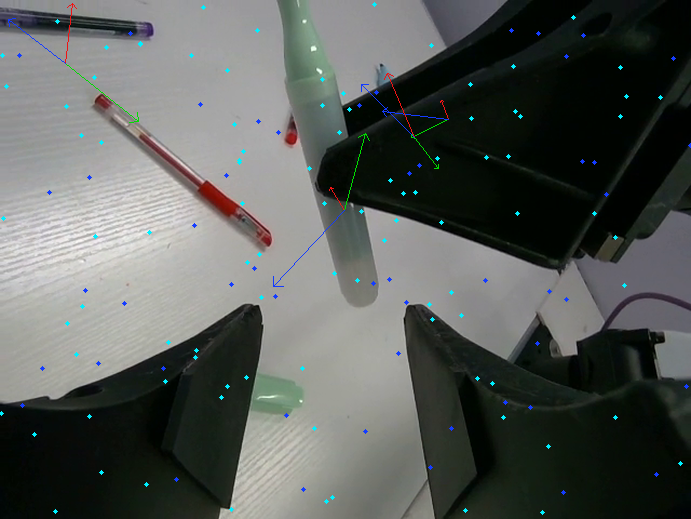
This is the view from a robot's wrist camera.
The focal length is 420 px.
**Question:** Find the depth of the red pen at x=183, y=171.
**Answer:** 29.6 cm

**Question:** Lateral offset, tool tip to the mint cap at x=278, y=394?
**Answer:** left: 4.2 cm

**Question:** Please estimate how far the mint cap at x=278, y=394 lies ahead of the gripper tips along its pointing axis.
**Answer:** 3.1 cm

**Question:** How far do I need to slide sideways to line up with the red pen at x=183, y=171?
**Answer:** left: 10.9 cm

